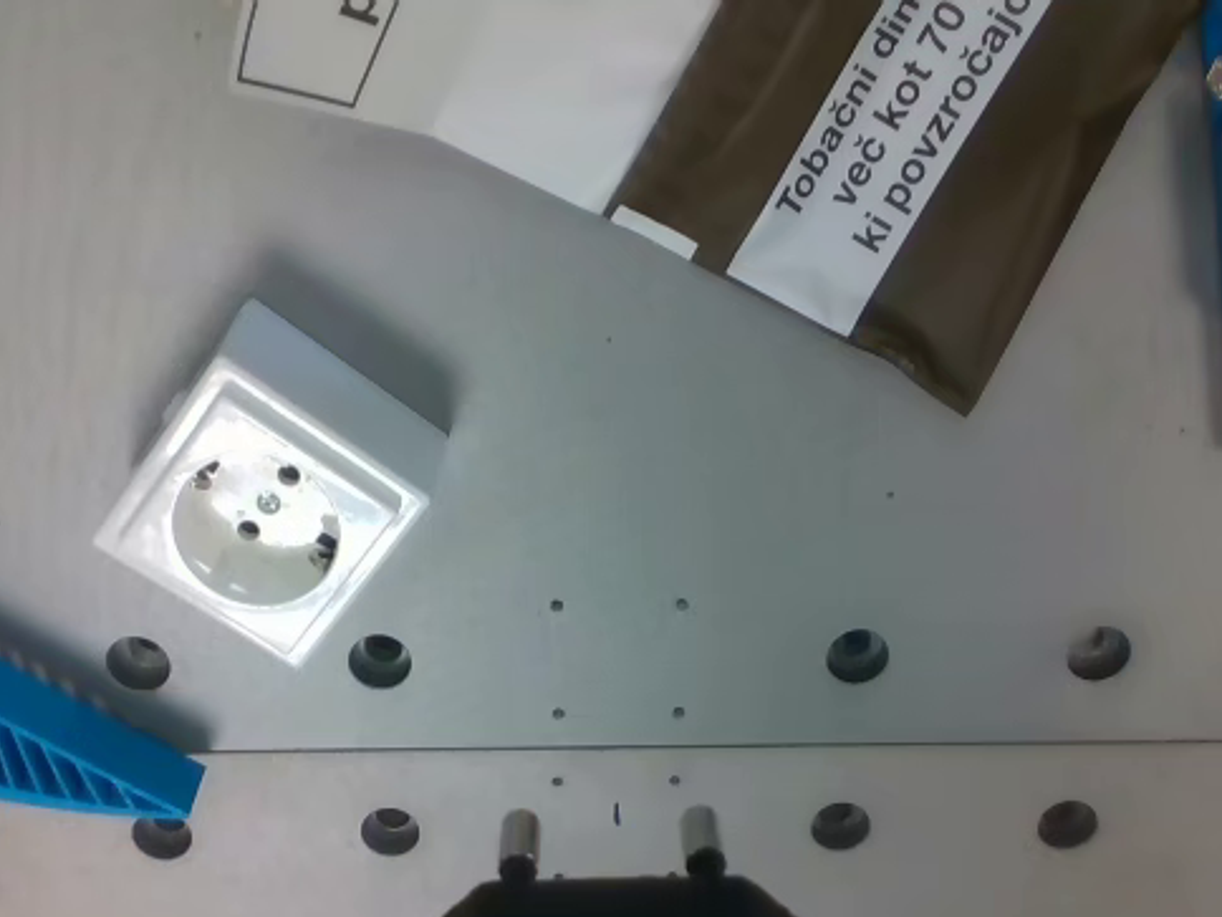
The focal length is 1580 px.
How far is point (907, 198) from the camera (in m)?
0.37
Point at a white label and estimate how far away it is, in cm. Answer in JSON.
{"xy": [895, 132], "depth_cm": 36.8}
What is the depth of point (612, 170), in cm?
37.8
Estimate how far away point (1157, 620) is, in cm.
44.4
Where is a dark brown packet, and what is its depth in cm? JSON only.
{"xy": [953, 190], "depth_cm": 36.7}
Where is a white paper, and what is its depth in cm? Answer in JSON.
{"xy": [463, 64], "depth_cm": 35.5}
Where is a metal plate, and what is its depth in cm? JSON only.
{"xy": [778, 506], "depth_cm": 42.6}
